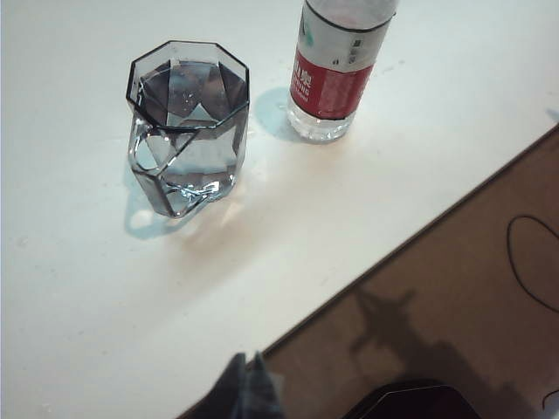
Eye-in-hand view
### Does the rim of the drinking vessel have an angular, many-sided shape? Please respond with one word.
Yes

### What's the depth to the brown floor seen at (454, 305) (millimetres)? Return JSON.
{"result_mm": 900}

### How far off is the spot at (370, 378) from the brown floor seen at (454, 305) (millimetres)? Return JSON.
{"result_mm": 262}

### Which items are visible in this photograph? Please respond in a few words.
Glass mug, plastic bottle, white table, brown floor, dark cable, black gripper parts.

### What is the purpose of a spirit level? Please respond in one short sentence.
A spirit level shows whether a surface is horizontal or vertical.

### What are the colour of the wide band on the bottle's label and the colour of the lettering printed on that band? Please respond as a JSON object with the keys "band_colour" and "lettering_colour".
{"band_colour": "red", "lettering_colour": "white"}

